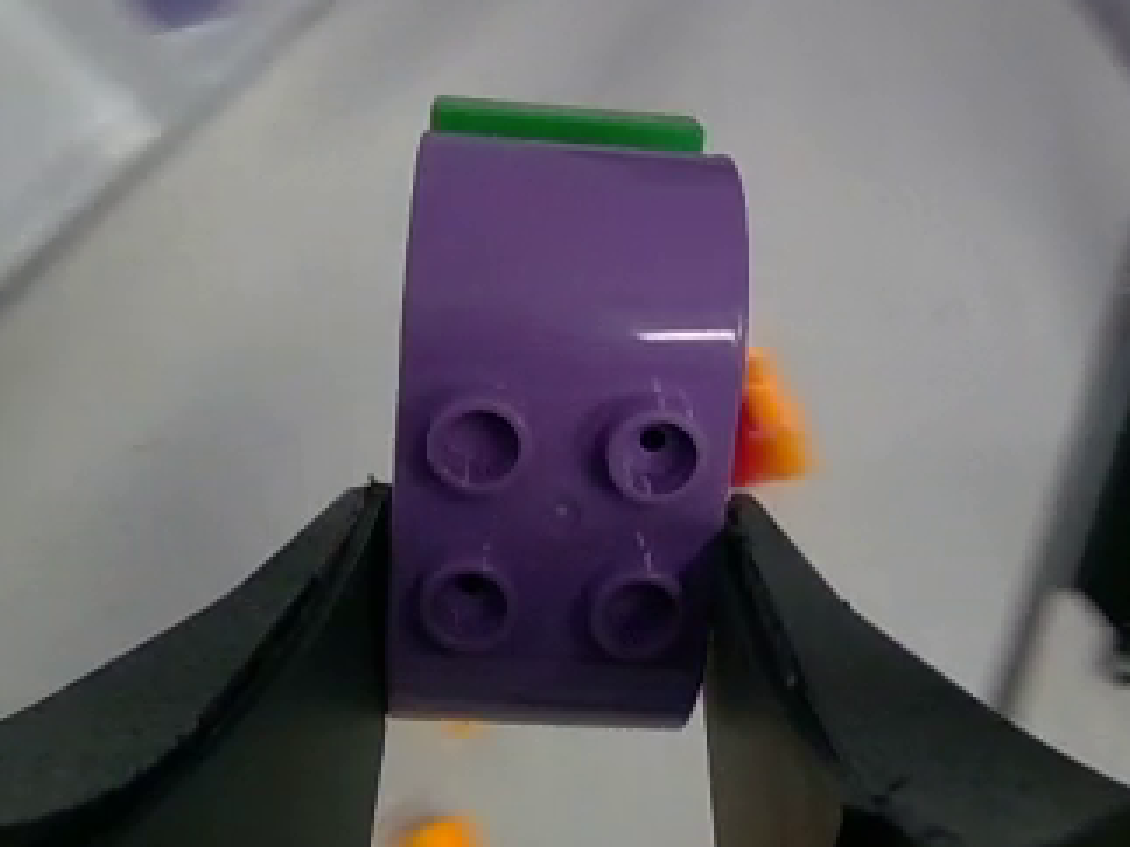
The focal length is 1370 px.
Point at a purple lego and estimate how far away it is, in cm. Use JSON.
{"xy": [575, 337], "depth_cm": 12.3}
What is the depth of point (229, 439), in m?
0.37
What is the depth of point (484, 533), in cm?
12.8
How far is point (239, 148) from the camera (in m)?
0.40
